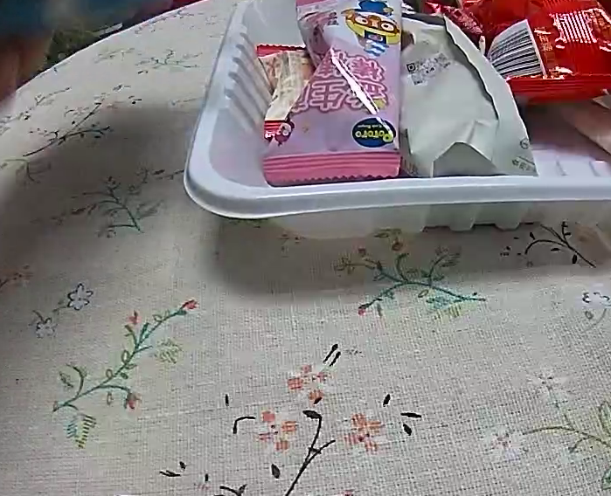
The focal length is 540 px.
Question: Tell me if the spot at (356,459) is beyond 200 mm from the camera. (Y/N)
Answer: N.

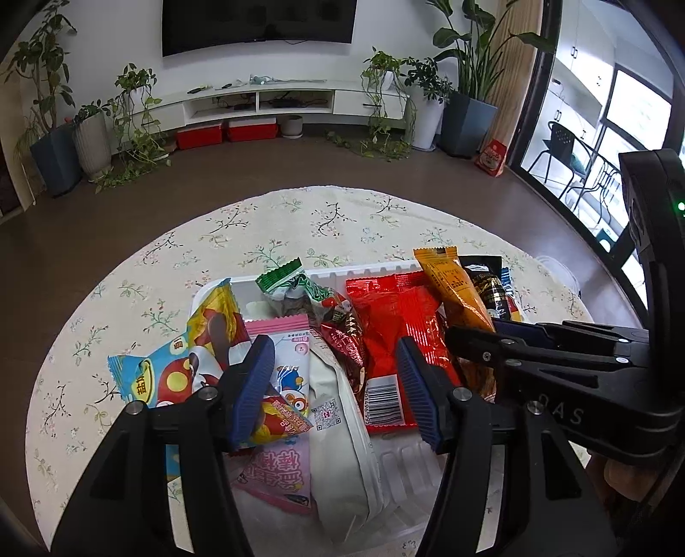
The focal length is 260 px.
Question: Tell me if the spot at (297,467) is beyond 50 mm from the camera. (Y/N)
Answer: Y.

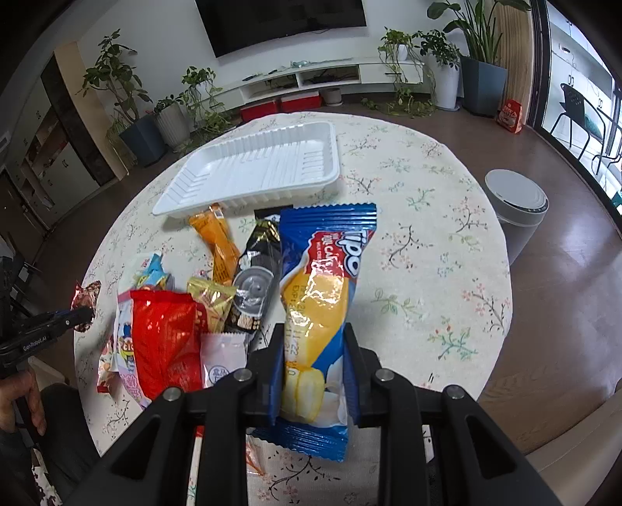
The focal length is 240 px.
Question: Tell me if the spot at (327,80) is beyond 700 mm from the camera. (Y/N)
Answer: Y.

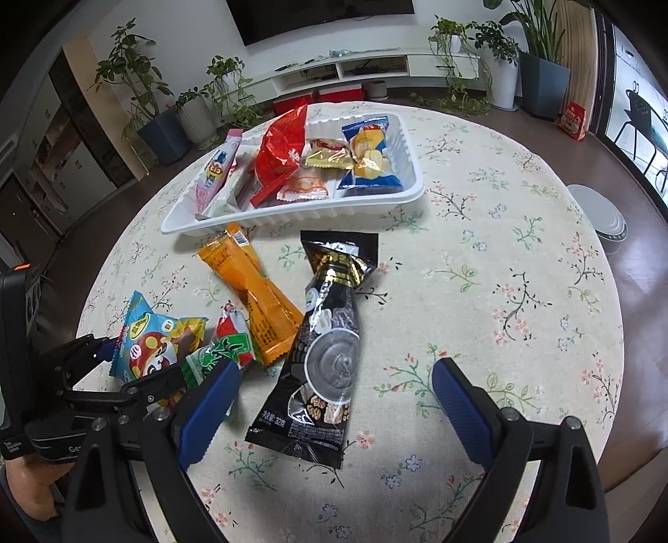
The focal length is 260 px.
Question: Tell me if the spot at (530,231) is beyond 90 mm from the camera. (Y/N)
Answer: Y.

